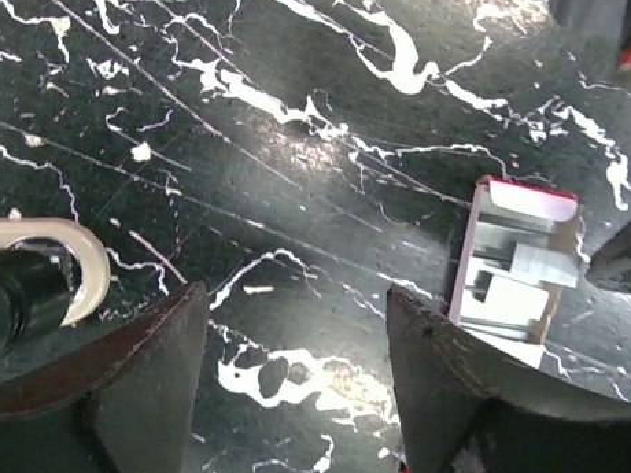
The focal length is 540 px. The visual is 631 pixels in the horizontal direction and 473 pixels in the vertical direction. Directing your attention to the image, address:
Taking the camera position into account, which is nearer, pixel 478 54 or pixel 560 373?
pixel 478 54

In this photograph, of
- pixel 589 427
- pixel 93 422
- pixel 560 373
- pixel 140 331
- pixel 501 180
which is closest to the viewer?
pixel 589 427

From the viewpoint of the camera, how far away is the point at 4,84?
6.89 inches

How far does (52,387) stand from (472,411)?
62 mm

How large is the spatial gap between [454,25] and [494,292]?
0.339 feet

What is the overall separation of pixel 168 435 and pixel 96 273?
0.293 ft

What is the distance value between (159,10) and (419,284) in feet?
0.456

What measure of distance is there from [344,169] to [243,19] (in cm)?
6.4

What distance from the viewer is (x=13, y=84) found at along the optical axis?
0.175 metres

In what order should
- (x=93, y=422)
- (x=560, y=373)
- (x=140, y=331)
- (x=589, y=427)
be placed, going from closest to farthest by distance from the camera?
(x=589, y=427)
(x=93, y=422)
(x=140, y=331)
(x=560, y=373)

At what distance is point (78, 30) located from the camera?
0.580 ft

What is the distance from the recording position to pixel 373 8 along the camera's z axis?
19.4cm

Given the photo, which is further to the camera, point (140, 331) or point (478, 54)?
point (478, 54)

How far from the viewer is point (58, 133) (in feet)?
0.592

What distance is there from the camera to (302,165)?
7.78 inches

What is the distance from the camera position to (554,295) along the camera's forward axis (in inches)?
8.50

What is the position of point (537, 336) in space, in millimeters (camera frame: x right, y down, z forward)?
(88, 40, 215)

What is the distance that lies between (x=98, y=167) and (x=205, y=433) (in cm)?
10.8

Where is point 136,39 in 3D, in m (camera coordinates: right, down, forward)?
(-0.062, -0.068, 0.181)

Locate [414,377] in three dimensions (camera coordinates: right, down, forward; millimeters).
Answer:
(22, 31, 118)

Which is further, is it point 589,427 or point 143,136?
point 143,136

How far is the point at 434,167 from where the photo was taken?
0.207 meters

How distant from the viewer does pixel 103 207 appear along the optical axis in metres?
0.187
